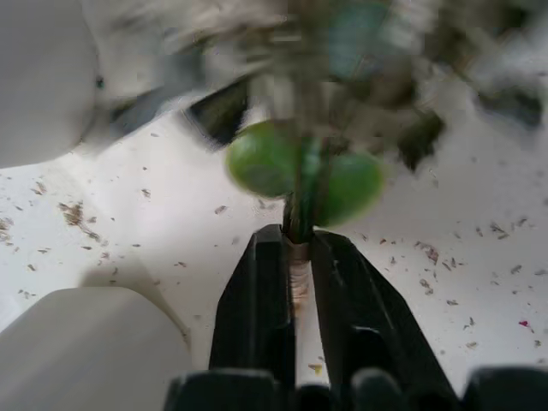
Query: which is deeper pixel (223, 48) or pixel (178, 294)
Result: pixel (178, 294)
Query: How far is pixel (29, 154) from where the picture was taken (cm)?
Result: 13 cm
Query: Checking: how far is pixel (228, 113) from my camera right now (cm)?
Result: 9 cm
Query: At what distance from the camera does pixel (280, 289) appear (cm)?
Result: 7 cm
